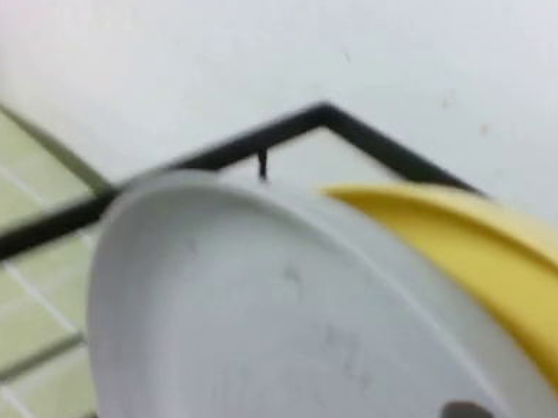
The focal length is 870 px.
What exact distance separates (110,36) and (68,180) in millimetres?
80

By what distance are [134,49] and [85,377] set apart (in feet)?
0.567

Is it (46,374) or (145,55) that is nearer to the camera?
(46,374)

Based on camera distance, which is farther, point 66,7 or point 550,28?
point 66,7

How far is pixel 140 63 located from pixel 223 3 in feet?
0.291

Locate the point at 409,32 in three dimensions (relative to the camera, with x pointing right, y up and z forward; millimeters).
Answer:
(47, 63, 312)

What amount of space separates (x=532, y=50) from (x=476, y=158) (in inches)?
1.94

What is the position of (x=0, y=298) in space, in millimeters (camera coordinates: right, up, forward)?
(-128, -41, 413)

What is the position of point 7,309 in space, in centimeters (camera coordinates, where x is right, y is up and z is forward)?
(-12.3, -4.6, 40.8)

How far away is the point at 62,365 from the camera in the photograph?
0.383m

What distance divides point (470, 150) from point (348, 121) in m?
0.053

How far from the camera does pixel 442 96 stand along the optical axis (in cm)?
31.3

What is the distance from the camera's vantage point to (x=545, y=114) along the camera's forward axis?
0.927 feet

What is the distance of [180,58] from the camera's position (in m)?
0.429

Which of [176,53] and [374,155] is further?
[176,53]

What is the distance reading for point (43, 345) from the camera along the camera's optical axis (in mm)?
392

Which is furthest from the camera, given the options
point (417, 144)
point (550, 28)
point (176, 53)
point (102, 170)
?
point (102, 170)

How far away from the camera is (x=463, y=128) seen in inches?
12.23

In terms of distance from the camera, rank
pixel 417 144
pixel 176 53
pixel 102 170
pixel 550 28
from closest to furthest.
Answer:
pixel 550 28 < pixel 417 144 < pixel 176 53 < pixel 102 170

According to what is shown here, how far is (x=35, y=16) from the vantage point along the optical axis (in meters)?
0.534

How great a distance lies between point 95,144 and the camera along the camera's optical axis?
20.83 inches

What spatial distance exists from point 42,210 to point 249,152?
186mm

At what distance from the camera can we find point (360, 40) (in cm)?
33.2
